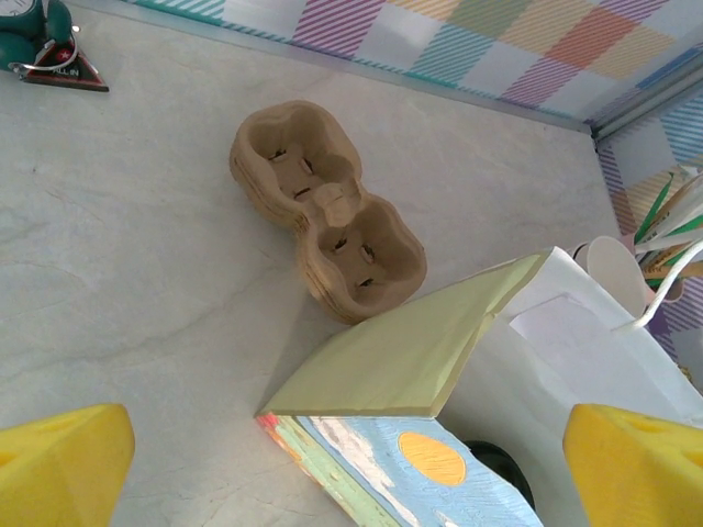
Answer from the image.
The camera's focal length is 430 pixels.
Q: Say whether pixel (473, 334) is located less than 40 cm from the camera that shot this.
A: Yes.
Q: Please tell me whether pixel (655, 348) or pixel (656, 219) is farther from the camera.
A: Pixel (656, 219).
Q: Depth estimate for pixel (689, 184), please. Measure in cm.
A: 46.0 cm.
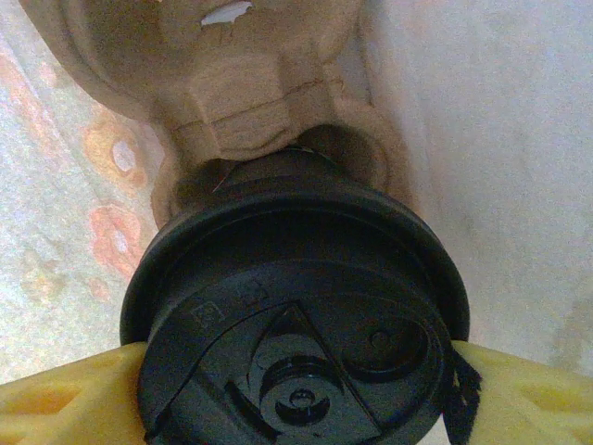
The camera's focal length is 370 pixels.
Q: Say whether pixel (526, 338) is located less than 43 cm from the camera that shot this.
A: Yes.
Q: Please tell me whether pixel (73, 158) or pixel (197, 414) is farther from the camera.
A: Pixel (73, 158).
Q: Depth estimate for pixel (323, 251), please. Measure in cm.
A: 7.0 cm.
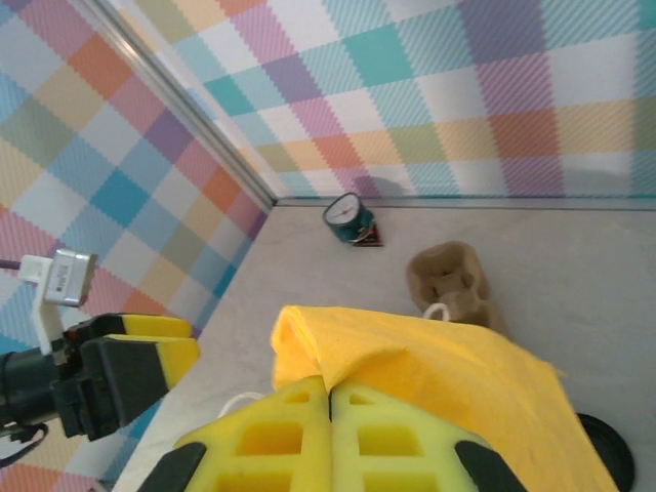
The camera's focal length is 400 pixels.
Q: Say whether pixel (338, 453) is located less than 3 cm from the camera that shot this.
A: No.
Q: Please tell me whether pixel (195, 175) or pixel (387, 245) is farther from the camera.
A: Pixel (195, 175).
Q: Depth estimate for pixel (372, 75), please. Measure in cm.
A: 62.6 cm.
